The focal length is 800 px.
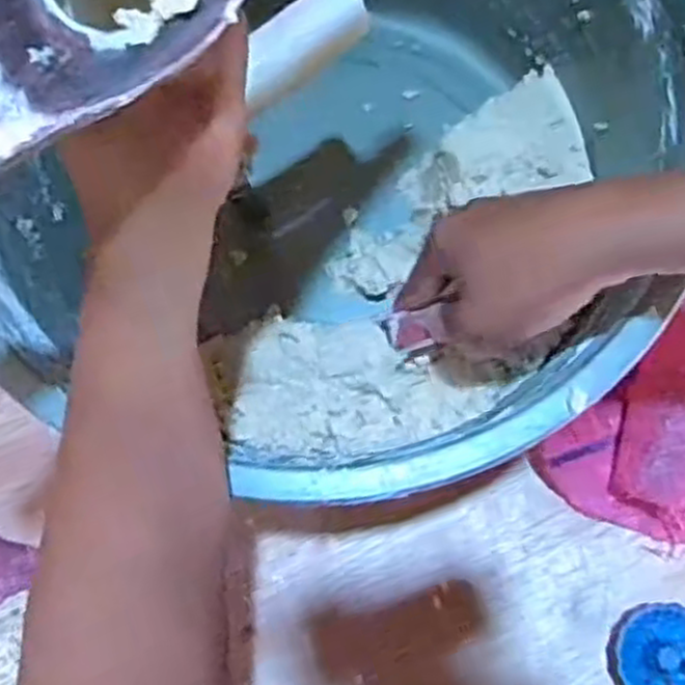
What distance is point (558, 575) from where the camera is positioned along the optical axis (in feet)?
1.612

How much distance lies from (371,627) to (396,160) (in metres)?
0.318

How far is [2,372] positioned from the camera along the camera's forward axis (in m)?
0.373

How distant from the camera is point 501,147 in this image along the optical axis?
49.1 cm

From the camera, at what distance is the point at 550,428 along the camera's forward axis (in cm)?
35.1

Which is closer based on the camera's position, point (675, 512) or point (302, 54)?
point (302, 54)

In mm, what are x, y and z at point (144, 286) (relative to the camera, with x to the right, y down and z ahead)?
(-70, -20, 289)

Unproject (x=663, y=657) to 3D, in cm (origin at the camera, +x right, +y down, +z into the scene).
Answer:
(19.0, 18.7, 46.2)

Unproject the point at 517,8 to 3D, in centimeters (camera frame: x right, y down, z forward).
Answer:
(11.9, -22.6, 54.2)

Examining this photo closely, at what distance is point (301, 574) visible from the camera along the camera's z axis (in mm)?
498

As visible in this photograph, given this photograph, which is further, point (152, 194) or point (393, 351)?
point (393, 351)

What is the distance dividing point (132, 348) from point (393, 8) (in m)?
0.408

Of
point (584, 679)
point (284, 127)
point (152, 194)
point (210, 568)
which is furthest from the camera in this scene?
point (284, 127)

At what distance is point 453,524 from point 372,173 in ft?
0.826

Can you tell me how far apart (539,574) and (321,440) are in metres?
0.177

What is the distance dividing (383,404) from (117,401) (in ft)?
0.549

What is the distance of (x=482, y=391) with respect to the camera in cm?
42.4

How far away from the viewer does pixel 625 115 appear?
0.475 metres

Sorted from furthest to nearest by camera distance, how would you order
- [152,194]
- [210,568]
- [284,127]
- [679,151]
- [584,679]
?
1. [284,127]
2. [584,679]
3. [679,151]
4. [210,568]
5. [152,194]

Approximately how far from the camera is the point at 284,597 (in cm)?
49.5

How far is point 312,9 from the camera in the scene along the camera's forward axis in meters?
0.409

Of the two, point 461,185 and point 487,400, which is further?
point 461,185

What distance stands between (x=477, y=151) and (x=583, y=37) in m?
0.102
